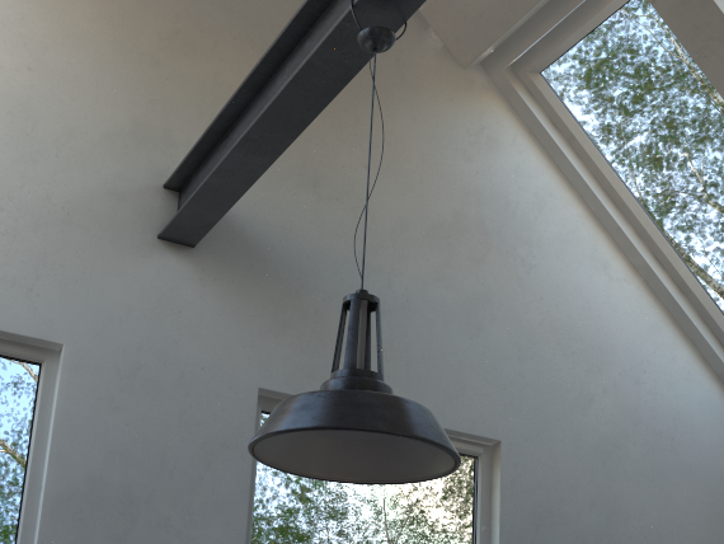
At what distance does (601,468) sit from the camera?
4393 millimetres

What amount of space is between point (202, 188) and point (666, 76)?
1.88m

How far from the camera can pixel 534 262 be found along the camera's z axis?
4581 mm

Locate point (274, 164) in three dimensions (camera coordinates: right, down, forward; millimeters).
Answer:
(-314, -390, 4154)

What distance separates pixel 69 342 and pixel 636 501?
2274mm

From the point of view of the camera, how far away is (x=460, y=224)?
4473 mm

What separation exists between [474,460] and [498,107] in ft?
4.82

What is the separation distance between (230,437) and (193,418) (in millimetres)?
142

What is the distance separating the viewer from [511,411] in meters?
4.28

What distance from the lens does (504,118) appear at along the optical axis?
188 inches

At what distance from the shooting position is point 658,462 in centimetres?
454

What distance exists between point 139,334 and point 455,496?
1.32 metres

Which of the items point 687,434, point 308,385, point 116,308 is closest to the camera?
point 116,308

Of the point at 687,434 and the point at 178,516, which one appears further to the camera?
the point at 687,434

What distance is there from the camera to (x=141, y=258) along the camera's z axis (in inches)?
148

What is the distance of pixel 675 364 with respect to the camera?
4751 millimetres

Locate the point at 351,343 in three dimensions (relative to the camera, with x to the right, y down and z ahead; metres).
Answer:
(-0.02, 0.15, 2.33)

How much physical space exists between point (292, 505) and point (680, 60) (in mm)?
2118

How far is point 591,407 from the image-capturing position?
447 centimetres

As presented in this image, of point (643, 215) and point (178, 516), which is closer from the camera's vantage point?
point (178, 516)

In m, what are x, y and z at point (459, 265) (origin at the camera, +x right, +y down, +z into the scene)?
(0.36, -0.02, 4.40)

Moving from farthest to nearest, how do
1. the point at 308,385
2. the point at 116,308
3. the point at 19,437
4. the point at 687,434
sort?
1. the point at 687,434
2. the point at 308,385
3. the point at 116,308
4. the point at 19,437

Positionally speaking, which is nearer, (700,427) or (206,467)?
(206,467)
